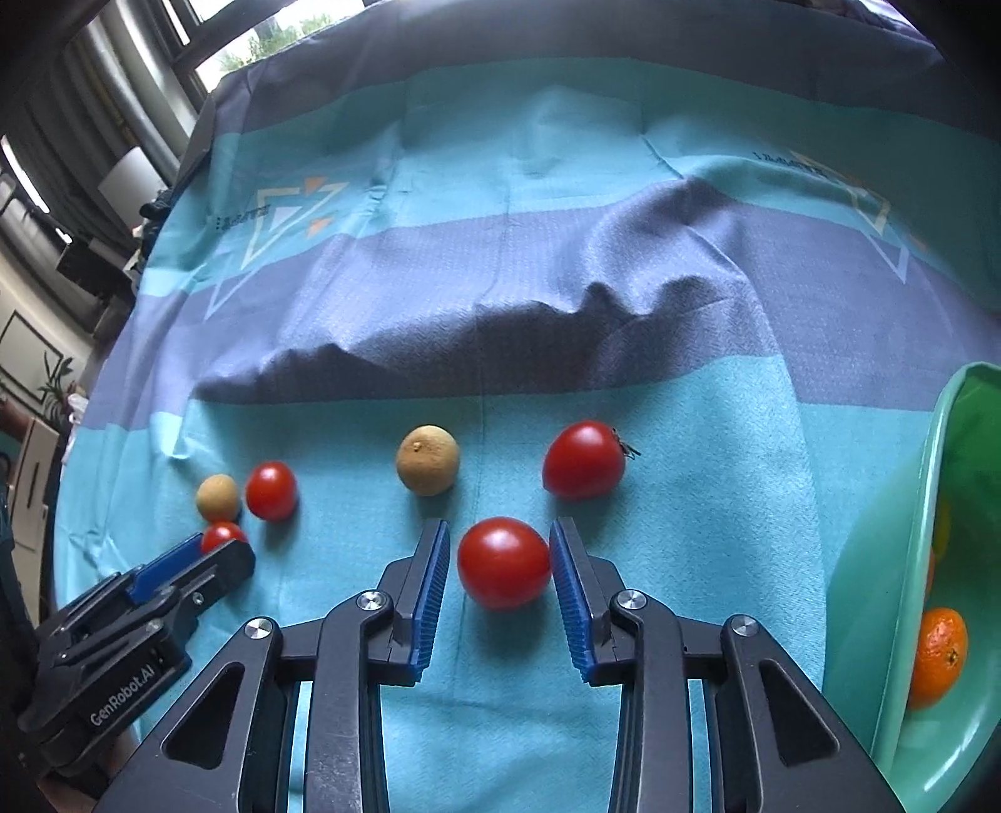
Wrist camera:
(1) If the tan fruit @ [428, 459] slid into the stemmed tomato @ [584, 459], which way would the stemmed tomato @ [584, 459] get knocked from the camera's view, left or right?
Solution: right
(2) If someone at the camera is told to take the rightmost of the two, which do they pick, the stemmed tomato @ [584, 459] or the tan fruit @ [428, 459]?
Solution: the stemmed tomato
